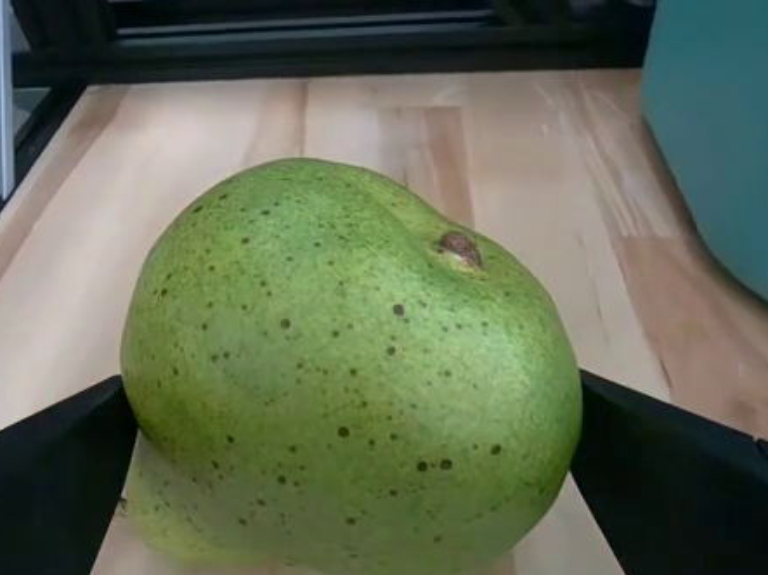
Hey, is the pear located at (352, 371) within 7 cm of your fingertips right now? yes
